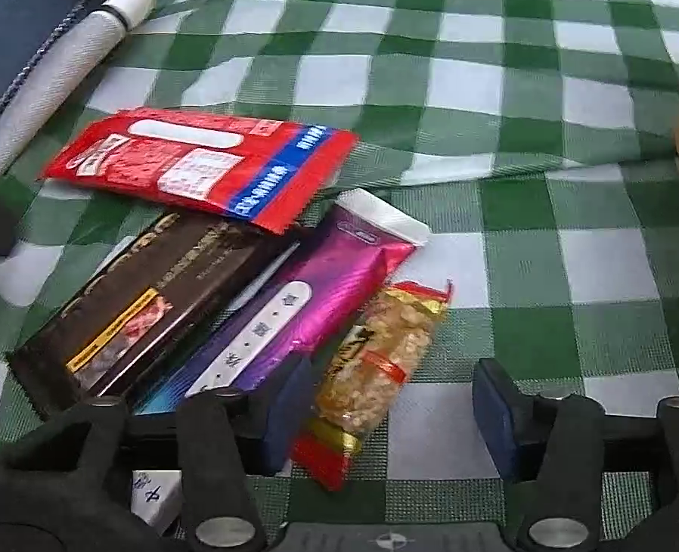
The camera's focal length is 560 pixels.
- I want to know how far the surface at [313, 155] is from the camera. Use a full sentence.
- The surface at [313, 155] appears at a camera distance of 209 millimeters.
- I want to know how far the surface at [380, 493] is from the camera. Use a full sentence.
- The surface at [380, 493] appears at a camera distance of 155 millimeters.
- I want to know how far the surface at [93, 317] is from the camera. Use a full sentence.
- The surface at [93, 317] appears at a camera distance of 185 millimeters.
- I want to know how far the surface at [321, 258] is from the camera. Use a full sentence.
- The surface at [321, 258] appears at a camera distance of 196 millimeters.
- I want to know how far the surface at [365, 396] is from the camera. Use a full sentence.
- The surface at [365, 396] appears at a camera distance of 162 millimeters.
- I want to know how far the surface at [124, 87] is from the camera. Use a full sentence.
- The surface at [124, 87] appears at a camera distance of 284 millimeters.
